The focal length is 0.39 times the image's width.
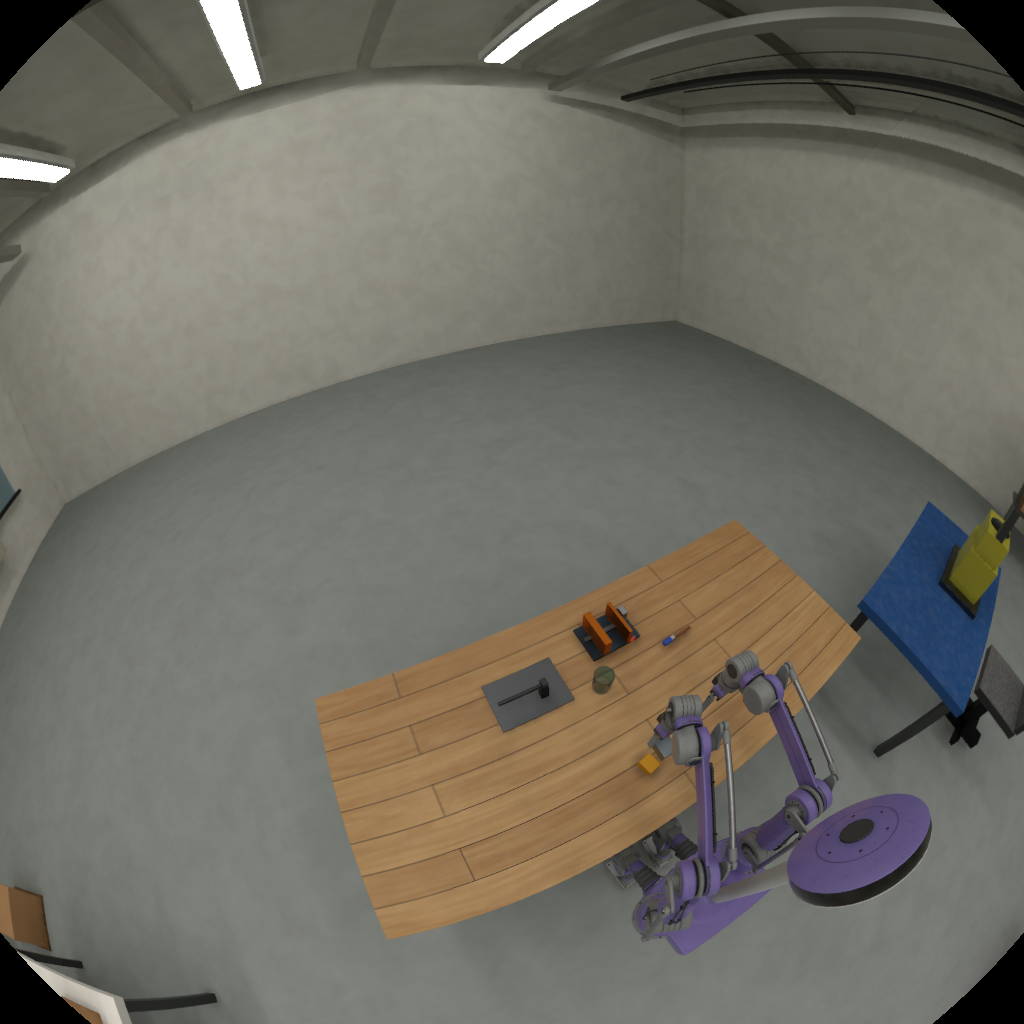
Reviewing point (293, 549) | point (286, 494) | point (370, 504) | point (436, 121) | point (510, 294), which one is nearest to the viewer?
point (293, 549)

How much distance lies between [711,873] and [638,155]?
9.408 meters

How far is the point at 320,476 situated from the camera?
3908 millimetres

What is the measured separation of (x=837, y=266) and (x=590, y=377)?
4.943 meters

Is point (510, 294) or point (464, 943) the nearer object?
point (464, 943)

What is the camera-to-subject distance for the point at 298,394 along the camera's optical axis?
5.856m

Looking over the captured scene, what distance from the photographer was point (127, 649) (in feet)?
7.189

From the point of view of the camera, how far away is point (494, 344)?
22.514 feet

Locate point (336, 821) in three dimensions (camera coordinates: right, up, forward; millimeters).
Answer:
(-916, -1616, 1503)

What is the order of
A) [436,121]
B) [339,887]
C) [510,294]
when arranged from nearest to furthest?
1. [339,887]
2. [436,121]
3. [510,294]

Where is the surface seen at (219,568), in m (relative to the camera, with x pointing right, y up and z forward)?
(-2.659, -0.514, 2.931)

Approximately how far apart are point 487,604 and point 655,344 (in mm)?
6208

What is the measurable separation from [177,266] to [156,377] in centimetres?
182.8

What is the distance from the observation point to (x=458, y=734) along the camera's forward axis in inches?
48.22

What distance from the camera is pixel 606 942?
1.005 m

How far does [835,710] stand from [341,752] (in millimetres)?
2700

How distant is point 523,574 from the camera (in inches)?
109.37

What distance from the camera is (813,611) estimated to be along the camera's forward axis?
1.442 m

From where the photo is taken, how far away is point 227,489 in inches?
153.38

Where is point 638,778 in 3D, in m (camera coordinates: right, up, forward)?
(0.412, -0.869, 1.056)

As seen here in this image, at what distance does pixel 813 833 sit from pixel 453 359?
6.902 meters

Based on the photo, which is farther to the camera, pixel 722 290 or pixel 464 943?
pixel 722 290

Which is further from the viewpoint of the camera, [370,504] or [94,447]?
[94,447]
